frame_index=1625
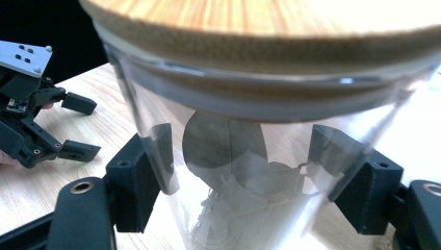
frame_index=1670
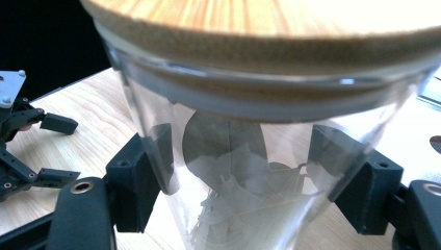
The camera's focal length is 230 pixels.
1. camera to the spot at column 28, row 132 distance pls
0.335 m
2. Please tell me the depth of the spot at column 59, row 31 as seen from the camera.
1.007 m
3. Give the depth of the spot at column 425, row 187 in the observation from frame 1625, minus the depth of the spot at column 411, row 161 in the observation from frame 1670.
-0.245 m
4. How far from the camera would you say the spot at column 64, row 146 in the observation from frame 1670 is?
0.319 m
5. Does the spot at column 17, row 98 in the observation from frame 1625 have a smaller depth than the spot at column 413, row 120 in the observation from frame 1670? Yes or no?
yes
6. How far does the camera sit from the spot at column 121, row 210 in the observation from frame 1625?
0.074 m
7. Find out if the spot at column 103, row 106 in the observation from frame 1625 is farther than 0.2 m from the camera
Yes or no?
yes
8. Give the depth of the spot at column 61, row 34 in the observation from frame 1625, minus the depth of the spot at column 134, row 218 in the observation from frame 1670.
0.947 m
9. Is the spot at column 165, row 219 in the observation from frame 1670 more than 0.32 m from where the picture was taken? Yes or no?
no
